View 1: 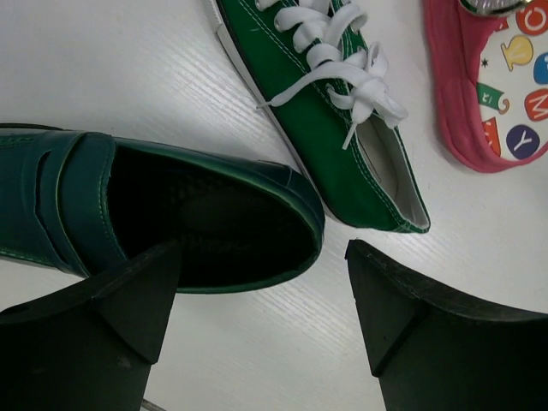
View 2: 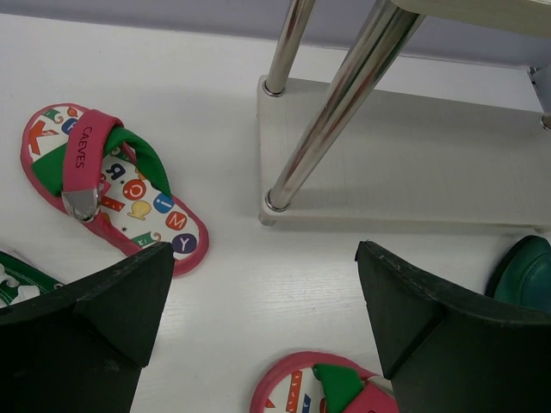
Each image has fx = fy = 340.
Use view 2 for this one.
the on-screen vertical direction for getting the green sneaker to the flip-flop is up
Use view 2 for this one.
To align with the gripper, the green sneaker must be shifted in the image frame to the right.
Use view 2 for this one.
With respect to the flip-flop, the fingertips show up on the right side of the frame.
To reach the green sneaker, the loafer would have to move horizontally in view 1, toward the right.
